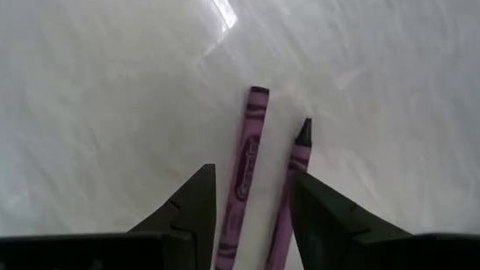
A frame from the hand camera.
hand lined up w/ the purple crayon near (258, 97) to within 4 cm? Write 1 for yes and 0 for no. 1
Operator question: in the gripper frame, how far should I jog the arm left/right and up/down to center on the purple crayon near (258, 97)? right by 0.2 cm, up by 2.9 cm
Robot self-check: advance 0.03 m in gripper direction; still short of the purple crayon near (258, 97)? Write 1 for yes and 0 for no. 0
